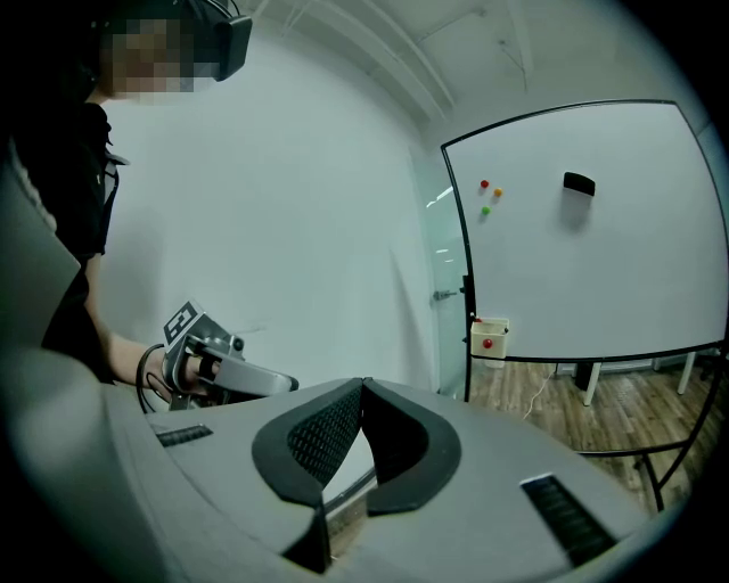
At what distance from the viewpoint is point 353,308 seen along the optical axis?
0.76 metres

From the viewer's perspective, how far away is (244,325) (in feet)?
1.47

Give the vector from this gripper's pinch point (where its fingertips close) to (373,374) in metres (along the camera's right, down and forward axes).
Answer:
(0.041, 0.367, 0.704)

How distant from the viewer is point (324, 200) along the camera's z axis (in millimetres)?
684

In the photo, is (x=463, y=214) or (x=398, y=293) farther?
(x=398, y=293)

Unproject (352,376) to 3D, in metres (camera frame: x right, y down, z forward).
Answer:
(-0.061, 0.385, 0.720)

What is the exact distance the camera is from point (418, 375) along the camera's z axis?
1.14 meters

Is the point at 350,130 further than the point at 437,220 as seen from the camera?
No

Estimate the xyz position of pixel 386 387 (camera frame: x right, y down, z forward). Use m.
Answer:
(0.012, 0.058, 0.094)

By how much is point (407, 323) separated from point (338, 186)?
34.33 inches

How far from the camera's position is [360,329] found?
78.0cm

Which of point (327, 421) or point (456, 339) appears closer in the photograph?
point (327, 421)

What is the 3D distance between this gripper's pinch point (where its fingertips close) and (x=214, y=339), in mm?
178

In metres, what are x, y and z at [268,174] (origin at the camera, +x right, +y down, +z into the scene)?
(-0.358, -0.423, 0.513)

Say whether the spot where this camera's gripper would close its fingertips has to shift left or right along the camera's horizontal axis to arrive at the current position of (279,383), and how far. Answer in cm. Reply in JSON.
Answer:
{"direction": "left", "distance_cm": 6.9}

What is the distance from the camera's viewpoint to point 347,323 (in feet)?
2.39

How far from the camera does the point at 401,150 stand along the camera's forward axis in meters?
1.26

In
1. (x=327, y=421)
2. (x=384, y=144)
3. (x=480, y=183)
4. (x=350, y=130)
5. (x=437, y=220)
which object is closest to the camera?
(x=327, y=421)

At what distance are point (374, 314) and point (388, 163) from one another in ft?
3.56

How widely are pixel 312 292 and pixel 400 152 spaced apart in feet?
4.72

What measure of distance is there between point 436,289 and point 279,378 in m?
1.31

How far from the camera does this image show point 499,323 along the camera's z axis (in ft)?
1.59

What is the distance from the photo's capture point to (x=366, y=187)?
0.89 m

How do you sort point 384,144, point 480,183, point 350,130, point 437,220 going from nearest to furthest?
point 480,183 < point 350,130 < point 384,144 < point 437,220

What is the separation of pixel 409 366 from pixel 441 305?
0.55 meters

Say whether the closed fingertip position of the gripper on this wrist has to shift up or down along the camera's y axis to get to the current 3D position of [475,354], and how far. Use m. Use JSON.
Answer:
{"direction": "down", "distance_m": 0.165}

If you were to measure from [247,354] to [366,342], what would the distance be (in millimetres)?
508
